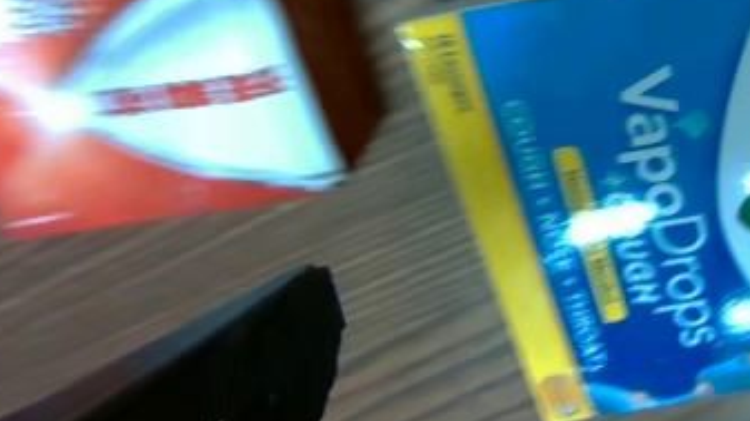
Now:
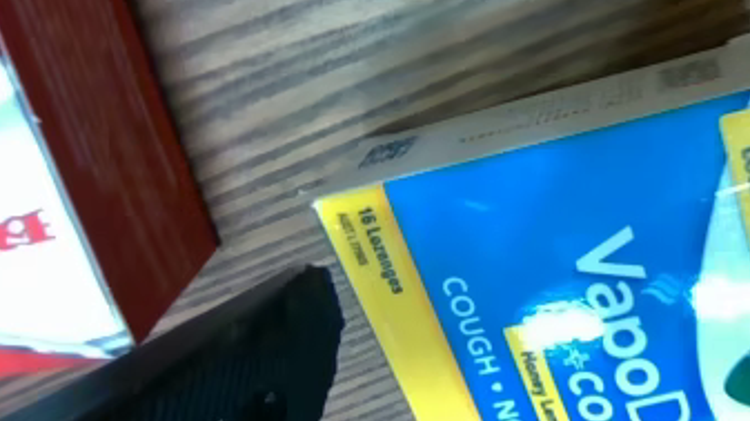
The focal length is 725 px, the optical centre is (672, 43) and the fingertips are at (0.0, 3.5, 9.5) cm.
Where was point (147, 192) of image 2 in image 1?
[338, 60]
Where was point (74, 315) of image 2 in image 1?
[303, 152]
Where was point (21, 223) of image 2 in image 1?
[264, 76]
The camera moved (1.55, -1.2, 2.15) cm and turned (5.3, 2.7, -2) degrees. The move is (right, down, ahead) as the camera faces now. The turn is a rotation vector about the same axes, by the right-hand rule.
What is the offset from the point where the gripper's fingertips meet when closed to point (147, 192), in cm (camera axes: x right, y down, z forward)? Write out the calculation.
Match in image 1: (338, 60)
Lens distortion: small
With the camera's turn undone = (338, 60) rotated by (-5.3, -2.7, 2) degrees = (292, 116)
Shift in x = 292 - 147 = 145 px
Pixels from centre = 292 - 672 = -380 px
Depth = (focal length * move right - pixels from centre * move ahead) / shift = (725 * 1.55 - (-380) * 2.15) / 145 = (1123.75 - (-817)) / 145 = 1940.75 / 145 = 13.4 cm
Right of the camera = (x - centre x) * depth / focal length = (147 - 672) * 13.4 / 725 = -9.7 cm
Down from the camera = (y - centre y) * depth / focal length = (192 - 43) * 13.4 / 725 = 2.8 cm
From the fingertips = (right, down, depth) - fingertips = (-9.7, 2.8, 13.4) - (0.0, 3.5, 9.5) = (-9.7, -0.7, 3.9) cm
Between the fingers? no
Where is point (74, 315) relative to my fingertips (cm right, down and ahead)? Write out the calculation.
Match in image 1: (303, 152)
Lens distortion: small
With the camera's turn undone = (303, 152) rotated by (-5.3, -2.7, 2) degrees = (247, 211)
Shift in x = 247 - 74 = 173 px
Pixels from centre = 247 - 672 = -425 px
Depth = (focal length * move right - pixels from centre * move ahead) / shift = (725 * 1.55 - (-425) * 2.15) / 173 = (1123.75 - (-913.75)) / 173 = 2037.5 / 173 = 11.8 cm
Right of the camera ~ -9.9 cm
Down from the camera ~ 4.4 cm
From the fingertips = (right, down, depth) - fingertips = (-9.9, 4.4, 11.8) - (0.0, 3.5, 9.5) = (-9.9, 0.9, 2.3) cm
Between the fingers? no
